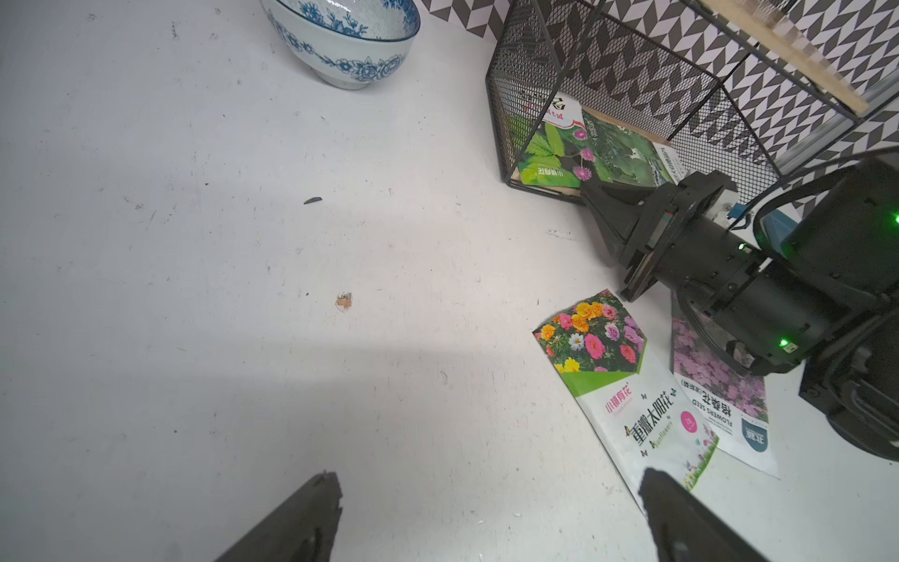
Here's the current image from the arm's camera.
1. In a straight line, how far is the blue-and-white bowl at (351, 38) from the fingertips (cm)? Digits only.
25.9
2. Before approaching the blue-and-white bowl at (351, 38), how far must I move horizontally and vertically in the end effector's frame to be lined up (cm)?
left by 7.9, then up by 13.7
